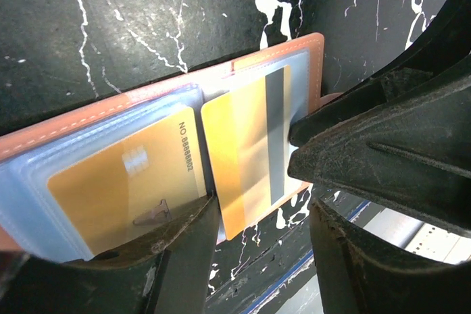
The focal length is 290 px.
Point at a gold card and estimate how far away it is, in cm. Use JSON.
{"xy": [116, 192], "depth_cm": 10.3}
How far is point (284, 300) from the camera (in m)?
0.312
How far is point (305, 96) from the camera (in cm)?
15.9
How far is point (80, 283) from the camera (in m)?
0.045
